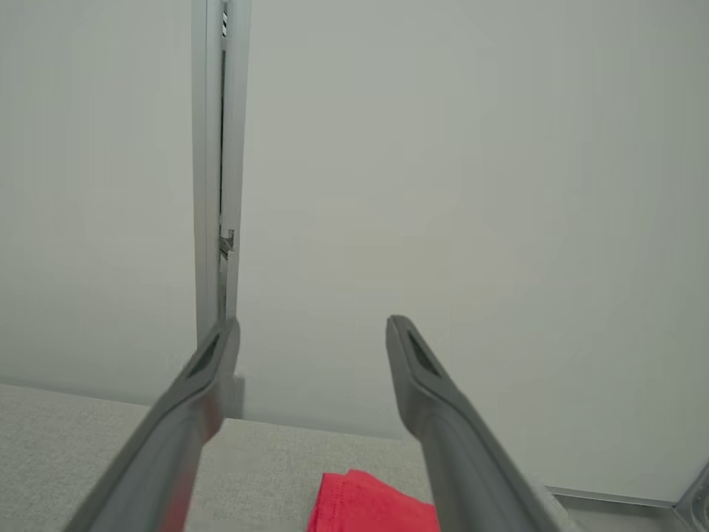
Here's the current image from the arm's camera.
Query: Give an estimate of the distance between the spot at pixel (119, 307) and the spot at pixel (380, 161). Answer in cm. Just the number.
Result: 38.5
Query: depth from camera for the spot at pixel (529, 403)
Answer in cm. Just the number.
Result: 54.2
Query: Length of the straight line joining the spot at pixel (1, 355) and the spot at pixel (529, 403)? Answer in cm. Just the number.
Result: 77.8
